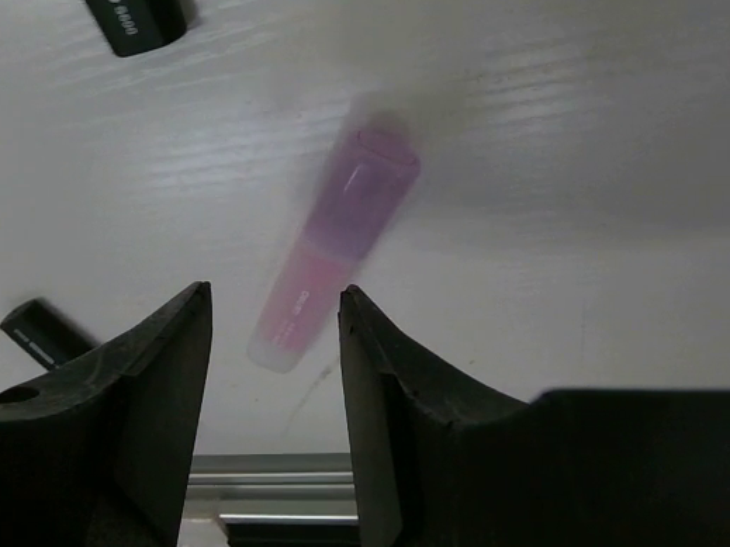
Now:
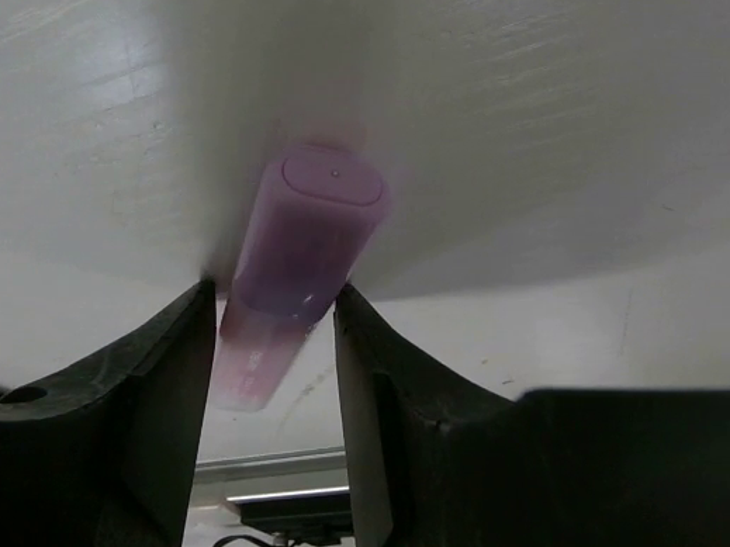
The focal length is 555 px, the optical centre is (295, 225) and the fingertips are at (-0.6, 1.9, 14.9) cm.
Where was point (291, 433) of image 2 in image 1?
[296, 436]
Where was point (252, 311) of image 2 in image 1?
[312, 247]
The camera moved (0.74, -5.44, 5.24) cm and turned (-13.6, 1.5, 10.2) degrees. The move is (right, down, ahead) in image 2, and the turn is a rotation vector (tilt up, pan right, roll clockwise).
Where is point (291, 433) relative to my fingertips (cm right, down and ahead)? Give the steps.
Same point in image 1: (296, 436)
Lens distortion: small
With the camera's turn undone = (296, 436) rotated by (13.6, -1.5, -10.2) degrees = (306, 294)
Shift in y = 294 − 433 = -139 px
Pixels from centre = 294 − 225 = 69 px
Depth = (focal length × move down − pixels from centre × move ahead) / shift = (555 × (-5.44) − 69 × 5.24) / (-139) = (-3019.2 − 361.56) / (-139) = -3380.76 / (-139) = 24.3 cm
Right of the camera = (x − centre x) × depth / focal length = (291 − 295) × 24.3 / 555 = -0.2 cm
Down from the camera = (y − centre y) × depth / focal length = (433 − 225) × 24.3 / 555 = 9.1 cm
From the fingertips = (right, down, depth) − fingertips = (-0.2, 9.1, 24.3) − (-0.6, 1.9, 14.9) = (0.4, 7.2, 9.4) cm
Between the fingers? no
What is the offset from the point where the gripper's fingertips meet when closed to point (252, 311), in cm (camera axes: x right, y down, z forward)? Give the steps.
Same point in image 1: (312, 247)
Lens distortion: small
With the camera's turn undone = (312, 247) rotated by (13.6, -1.5, -10.2) degrees = (289, 112)
Shift in y = 112 − 311 = -199 px
Pixels from centre = 112 − 225 = -113 px
Depth = (focal length × move down − pixels from centre × move ahead) / shift = (555 × (-5.44) − (-113) × 5.24) / (-199) = (-3019.2 − (-592.12)) / (-199) = -2427.08 / (-199) = 12.2 cm
Right of the camera = (x − centre x) × depth / focal length = (252 − 295) × 12.2 / 555 = -0.9 cm
Down from the camera = (y − centre y) × depth / focal length = (311 − 225) × 12.2 / 555 = 1.9 cm
From the fingertips = (right, down, depth) − fingertips = (-0.9, 1.9, 12.2) − (-0.6, 1.9, 14.9) = (-0.3, 0.0, -2.7) cm
Between the fingers? no
